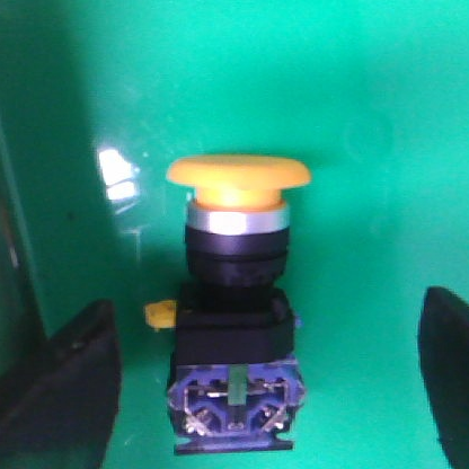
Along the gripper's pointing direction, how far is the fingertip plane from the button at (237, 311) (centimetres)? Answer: Approximately 1.5 centimetres.
